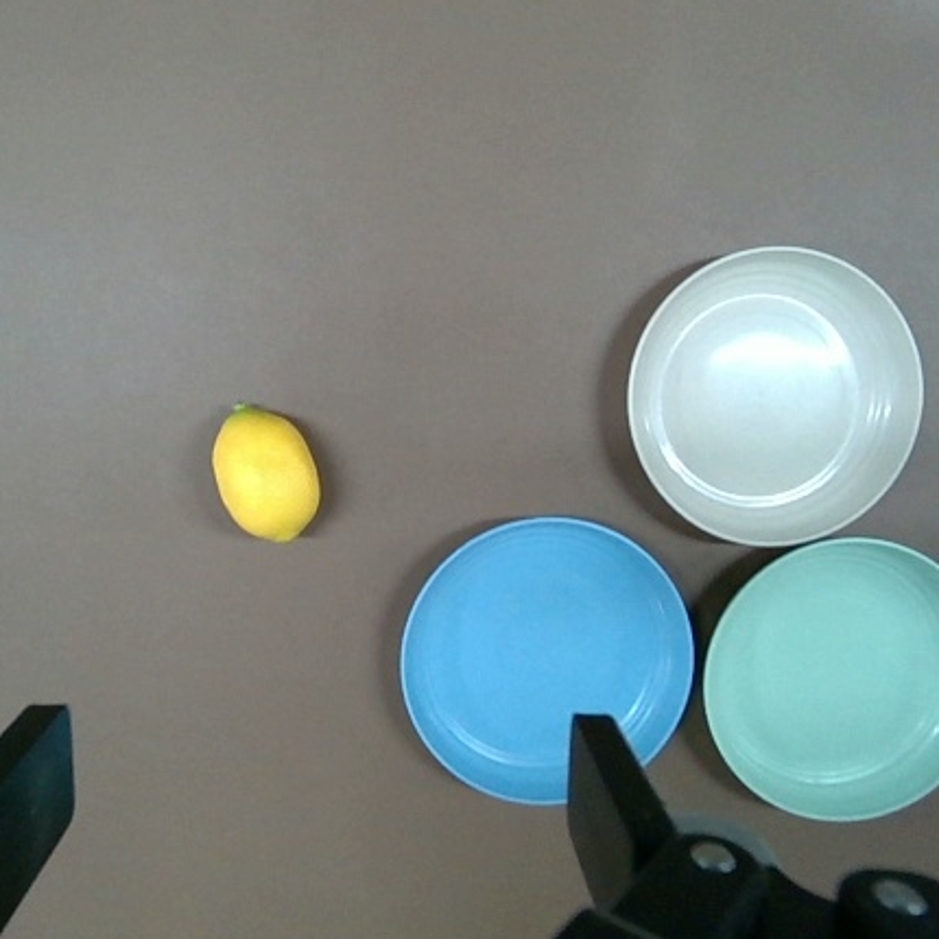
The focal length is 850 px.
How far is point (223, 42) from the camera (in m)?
0.560
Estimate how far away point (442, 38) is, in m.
0.561
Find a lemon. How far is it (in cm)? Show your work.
Position in the image: (265, 468)
Edges: (242, 405), (287, 540)
Span in the image = √((287 - 242)² + (540 - 405)²) = 142 px
Physical span ≈ 9.0 cm
Depth = focal length × physical span / span in the image = 850 × 9.0 / 142 = 53.9 cm
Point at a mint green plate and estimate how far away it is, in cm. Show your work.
Position in the image: (846, 671)
Edges: (847, 540), (847, 819)
Span in the image = 819 - 540 = 279 px
Physical span ≈ 19.3 cm
Depth = focal length × physical span / span in the image = 850 × 19.3 / 279 = 58.8 cm
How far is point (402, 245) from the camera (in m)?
0.571
